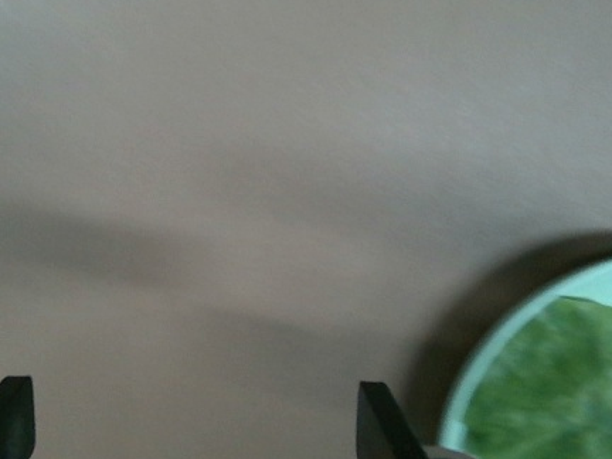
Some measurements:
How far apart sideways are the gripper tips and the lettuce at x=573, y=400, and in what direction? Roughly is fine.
169 mm right
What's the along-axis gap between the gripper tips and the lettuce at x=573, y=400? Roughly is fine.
About 85 mm
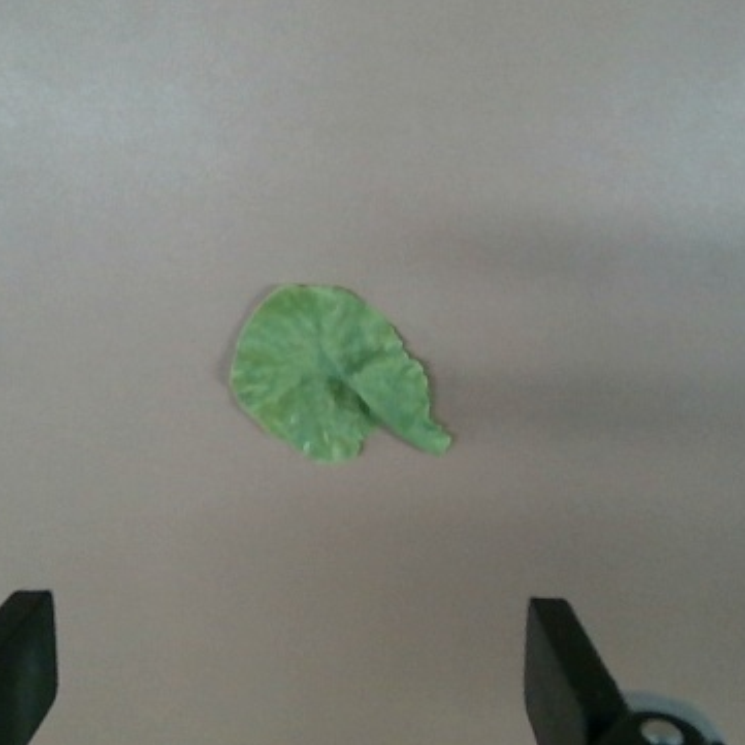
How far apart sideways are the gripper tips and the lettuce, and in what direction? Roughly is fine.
4 mm right
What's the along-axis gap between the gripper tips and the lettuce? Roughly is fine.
About 346 mm
